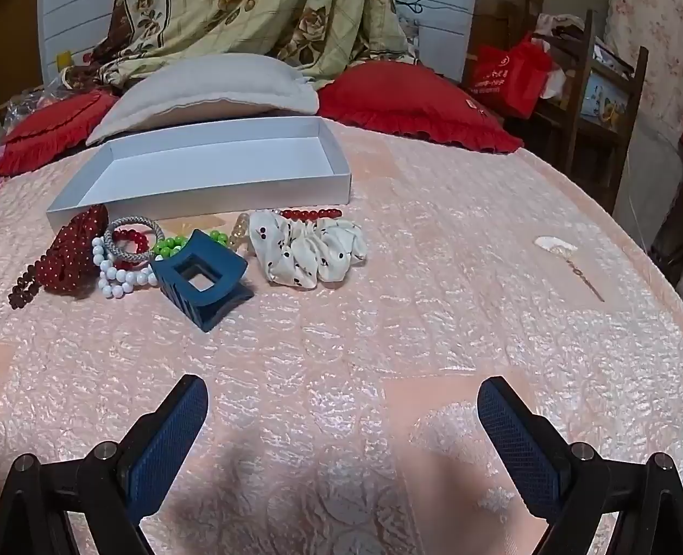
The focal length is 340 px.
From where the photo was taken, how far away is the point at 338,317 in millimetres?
224

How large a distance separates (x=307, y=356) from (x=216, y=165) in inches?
11.72

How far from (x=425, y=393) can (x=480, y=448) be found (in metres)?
0.047

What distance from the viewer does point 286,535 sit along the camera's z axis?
0.395 feet

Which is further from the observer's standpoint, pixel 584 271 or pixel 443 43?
pixel 443 43

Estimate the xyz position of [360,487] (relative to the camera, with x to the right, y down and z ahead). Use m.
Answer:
(0.010, 0.103, 0.142)

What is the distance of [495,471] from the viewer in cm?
14.7

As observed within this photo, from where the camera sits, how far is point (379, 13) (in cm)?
83.2

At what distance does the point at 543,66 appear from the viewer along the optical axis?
85.0cm

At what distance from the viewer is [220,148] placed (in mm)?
426

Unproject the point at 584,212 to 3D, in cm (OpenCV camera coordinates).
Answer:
(35.8, -9.9, 39.3)

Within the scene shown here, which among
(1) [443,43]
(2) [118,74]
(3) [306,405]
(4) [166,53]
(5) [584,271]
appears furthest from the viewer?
(1) [443,43]

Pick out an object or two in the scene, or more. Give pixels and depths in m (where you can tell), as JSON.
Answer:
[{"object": "shallow white box", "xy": [203, 172], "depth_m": 0.368}, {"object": "white dotted scrunchie", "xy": [307, 248], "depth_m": 0.234}, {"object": "wooden shelf", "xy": [577, 99], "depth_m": 0.782}, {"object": "white bead bracelet", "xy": [117, 275]}, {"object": "dark red dotted scrunchie", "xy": [70, 253], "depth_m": 0.196}, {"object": "hairpin", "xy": [570, 264], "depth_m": 0.293}]

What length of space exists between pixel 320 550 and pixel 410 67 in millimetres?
748

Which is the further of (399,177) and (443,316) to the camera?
(399,177)

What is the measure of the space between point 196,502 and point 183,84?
23.04 inches

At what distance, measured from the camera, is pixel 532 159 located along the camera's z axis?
0.509 m

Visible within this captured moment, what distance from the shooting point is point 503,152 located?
52.6 centimetres
